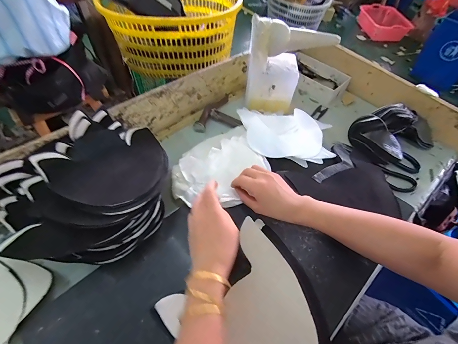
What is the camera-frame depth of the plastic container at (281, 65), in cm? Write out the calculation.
Opposite edges: (278, 19), (278, 113)
Physical size parallel to the image plane: about 22.6 cm
Size in pixels = 113 - 19 = 94 px
Focal length: about 240 px
Depth = focal length * physical size / size in pixels = 240 * 22.6 / 94 = 57.7 cm
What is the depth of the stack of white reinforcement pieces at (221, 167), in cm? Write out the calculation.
Opposite edges: (175, 198), (248, 145)
Physical size parallel to the image plane: about 18.9 cm
Size in pixels = sqrt((248 - 175)^2 + (198 - 145)^2) = 90 px
Depth = focal length * physical size / size in pixels = 240 * 18.9 / 90 = 50.4 cm
